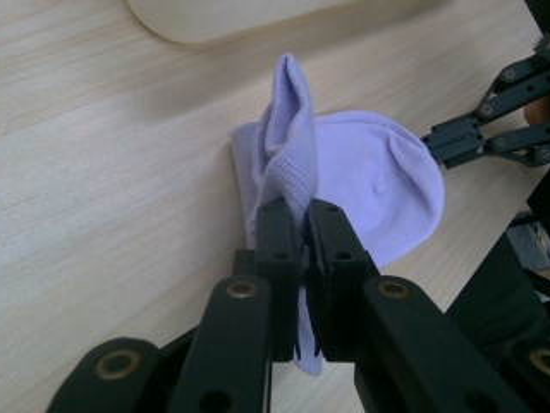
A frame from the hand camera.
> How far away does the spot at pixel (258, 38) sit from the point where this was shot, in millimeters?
Around 201 mm.
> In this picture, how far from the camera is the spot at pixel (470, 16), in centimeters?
Around 32.9 cm.
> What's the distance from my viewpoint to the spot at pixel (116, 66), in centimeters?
Around 15.7 cm.
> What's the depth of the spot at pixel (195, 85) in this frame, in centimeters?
Around 17.5 cm.
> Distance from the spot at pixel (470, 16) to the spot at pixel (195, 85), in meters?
Around 0.280 m.
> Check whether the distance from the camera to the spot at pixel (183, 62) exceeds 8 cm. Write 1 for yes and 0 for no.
1
